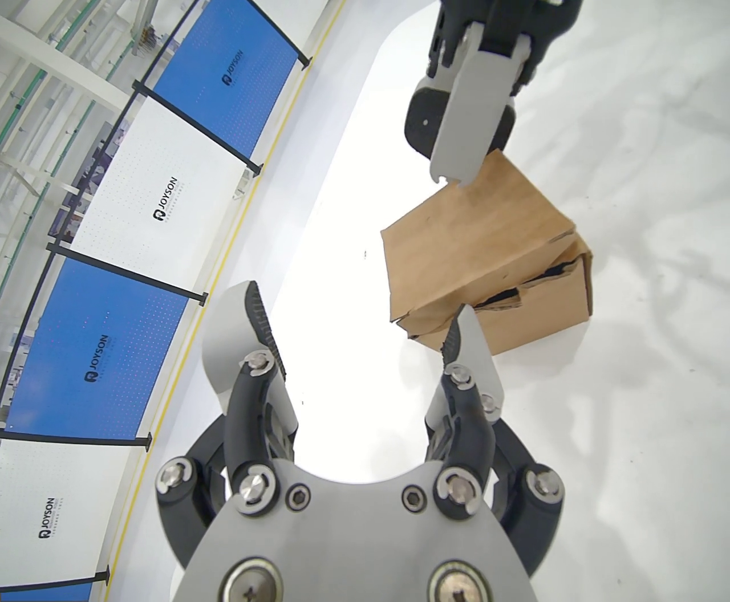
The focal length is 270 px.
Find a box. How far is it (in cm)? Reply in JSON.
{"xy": [490, 245], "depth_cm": 11.4}
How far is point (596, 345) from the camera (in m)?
0.151
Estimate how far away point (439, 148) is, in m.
0.110
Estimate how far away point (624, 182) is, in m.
0.164
